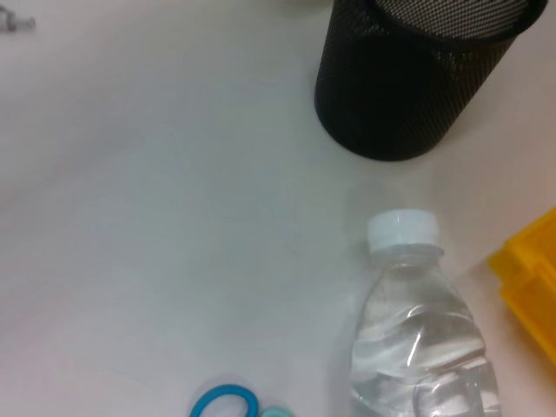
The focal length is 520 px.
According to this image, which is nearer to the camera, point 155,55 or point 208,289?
point 208,289

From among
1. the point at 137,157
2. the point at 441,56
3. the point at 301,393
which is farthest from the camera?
the point at 137,157

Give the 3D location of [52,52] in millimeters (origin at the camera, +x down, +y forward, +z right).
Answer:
(-88, 299, -130)

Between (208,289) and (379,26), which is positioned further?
(208,289)

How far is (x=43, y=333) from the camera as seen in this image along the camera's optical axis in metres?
0.245

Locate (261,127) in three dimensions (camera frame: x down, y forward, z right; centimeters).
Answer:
(-4.6, 29.2, -1.2)

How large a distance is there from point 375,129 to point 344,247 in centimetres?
6.2

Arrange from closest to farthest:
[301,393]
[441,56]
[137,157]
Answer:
[441,56] → [301,393] → [137,157]

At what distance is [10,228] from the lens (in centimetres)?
26.1

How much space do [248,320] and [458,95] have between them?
141 mm

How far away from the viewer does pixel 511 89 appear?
31.4 cm

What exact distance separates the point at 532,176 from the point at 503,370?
10.8 cm

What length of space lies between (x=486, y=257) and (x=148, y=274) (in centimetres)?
17.3

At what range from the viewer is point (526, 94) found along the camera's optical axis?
1.028 feet

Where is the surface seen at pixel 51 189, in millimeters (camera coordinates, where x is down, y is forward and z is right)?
(-10, 270, -118)

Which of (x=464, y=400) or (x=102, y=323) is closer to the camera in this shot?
(x=464, y=400)

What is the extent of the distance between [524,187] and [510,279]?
87 millimetres

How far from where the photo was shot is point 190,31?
1.021 ft

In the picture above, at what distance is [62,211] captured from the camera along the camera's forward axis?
26.6 cm

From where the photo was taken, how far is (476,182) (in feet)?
0.953

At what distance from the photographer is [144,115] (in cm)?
28.9

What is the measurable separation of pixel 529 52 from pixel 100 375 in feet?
0.988

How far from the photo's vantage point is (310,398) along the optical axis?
24.4 cm
